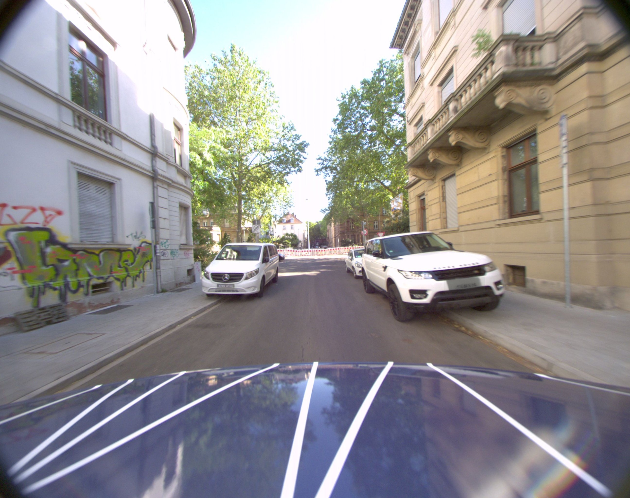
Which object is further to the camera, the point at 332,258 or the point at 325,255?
the point at 325,255

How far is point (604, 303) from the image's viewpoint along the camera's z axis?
397 cm

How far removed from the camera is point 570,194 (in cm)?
443

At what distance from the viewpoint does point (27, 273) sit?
181 inches

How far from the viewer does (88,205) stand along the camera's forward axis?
19.7 ft

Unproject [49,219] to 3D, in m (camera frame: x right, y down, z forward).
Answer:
(-6.03, -0.72, 5.01)

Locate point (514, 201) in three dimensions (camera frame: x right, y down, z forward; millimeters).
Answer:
(5456, -1366, 6091)

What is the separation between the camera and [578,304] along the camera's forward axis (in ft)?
14.0

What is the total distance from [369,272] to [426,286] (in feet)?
7.40

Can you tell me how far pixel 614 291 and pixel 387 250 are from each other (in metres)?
3.99

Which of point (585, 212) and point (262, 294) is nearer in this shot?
point (585, 212)

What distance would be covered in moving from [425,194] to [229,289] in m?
10.0

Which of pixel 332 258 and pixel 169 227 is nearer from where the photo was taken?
pixel 169 227

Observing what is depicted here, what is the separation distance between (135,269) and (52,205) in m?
2.82

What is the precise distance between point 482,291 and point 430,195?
7.39 metres

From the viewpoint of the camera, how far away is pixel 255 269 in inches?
287

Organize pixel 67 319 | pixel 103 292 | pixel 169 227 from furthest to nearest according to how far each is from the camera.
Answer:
pixel 169 227
pixel 103 292
pixel 67 319

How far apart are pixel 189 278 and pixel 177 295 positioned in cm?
201

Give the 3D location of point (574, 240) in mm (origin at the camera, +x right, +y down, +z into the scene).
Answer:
(5182, -214, 4445)

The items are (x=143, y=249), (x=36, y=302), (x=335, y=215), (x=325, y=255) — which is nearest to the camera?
(x=36, y=302)

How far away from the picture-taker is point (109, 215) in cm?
652

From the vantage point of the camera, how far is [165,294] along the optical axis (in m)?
8.40

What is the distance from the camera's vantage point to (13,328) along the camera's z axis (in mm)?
4204
